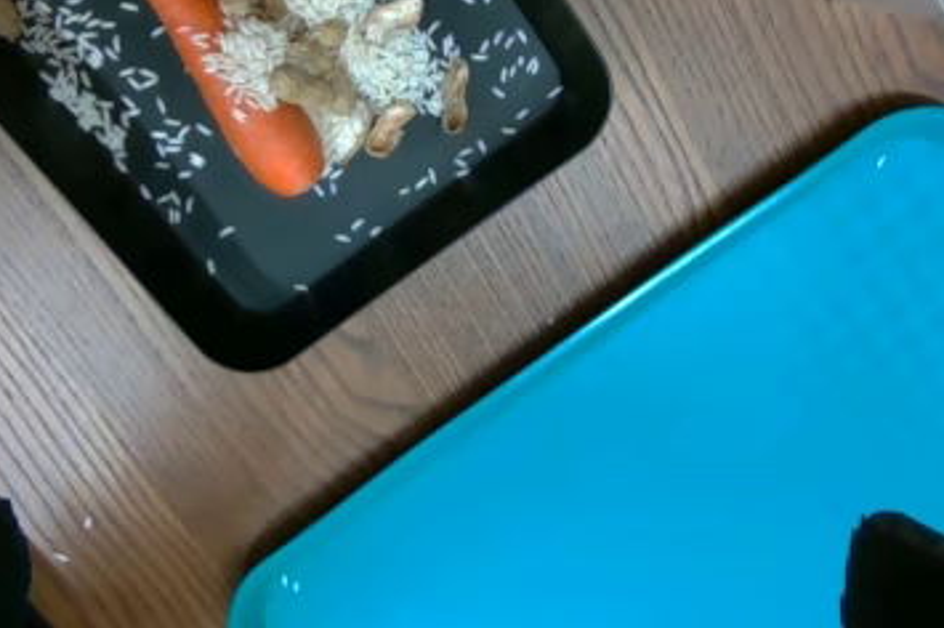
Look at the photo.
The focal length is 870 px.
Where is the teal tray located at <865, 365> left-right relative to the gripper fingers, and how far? right: 19.8 centimeters
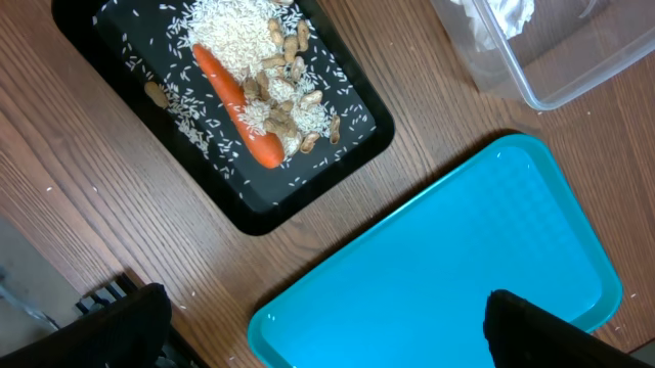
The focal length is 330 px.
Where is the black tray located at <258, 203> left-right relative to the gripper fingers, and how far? left: 7.7 centimeters
